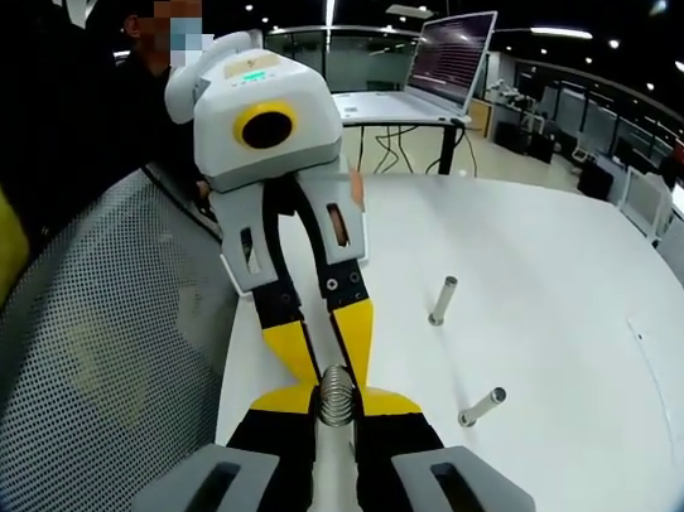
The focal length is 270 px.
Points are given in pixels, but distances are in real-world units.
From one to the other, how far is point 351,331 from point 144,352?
17.1 cm

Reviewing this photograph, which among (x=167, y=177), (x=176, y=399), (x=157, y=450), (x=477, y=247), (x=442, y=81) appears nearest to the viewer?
(x=157, y=450)

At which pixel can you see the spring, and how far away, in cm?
(336, 394), 10.8 cm

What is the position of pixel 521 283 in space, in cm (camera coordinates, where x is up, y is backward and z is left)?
(-3.3, -30.3, -24.5)

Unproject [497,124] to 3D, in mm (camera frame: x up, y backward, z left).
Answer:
(2308, -3644, -2703)

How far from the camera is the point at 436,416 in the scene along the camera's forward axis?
0.601ft

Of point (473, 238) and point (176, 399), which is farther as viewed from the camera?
point (473, 238)

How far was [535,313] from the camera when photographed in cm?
26.3

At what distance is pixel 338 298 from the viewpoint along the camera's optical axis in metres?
0.14

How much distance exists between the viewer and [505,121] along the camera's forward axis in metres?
3.55

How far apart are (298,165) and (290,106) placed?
45 mm

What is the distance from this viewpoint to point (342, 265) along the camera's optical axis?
0.459 feet

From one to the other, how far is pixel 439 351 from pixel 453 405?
0.187 feet

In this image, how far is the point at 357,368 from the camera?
0.13 m

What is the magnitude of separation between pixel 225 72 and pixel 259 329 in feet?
0.74

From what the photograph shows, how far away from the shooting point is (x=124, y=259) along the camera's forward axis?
169 millimetres

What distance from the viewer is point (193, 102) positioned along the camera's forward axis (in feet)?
0.34

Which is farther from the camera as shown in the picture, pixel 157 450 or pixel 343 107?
pixel 343 107
